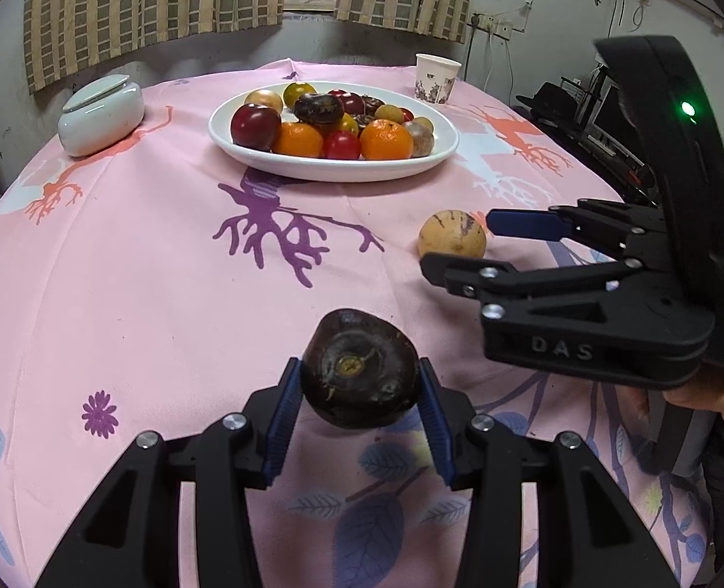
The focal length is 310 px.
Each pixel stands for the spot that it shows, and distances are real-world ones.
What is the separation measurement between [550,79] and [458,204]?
1491 millimetres

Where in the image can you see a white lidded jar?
[100, 116]

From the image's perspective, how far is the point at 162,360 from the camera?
0.130 meters

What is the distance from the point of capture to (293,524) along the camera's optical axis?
0.097 meters

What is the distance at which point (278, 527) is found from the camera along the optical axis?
9.5cm

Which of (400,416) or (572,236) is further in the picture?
(572,236)

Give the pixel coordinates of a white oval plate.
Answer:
(333, 170)

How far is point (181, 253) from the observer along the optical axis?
171 millimetres

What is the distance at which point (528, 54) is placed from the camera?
896 millimetres

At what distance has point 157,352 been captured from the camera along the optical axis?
13.2 cm

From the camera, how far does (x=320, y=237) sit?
7.06 inches

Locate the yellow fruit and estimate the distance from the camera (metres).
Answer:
[445,235], 0.168 metres

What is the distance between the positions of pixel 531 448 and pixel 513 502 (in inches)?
1.01

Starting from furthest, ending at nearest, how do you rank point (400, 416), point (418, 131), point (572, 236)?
point (418, 131)
point (572, 236)
point (400, 416)

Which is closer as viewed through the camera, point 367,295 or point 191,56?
point 367,295

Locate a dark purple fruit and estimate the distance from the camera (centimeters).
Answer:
(360, 369), 10.5 centimeters

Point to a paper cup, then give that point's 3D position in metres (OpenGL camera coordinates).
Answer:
(436, 79), at (0.112, 0.319, -0.363)

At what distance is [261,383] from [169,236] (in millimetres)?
126

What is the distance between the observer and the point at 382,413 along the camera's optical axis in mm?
101

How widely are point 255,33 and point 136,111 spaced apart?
69.8 centimetres

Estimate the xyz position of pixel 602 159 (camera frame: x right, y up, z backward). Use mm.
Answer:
(916, 502, -802)

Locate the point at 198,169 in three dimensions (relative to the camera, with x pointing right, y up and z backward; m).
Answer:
(-0.139, 0.105, -0.217)
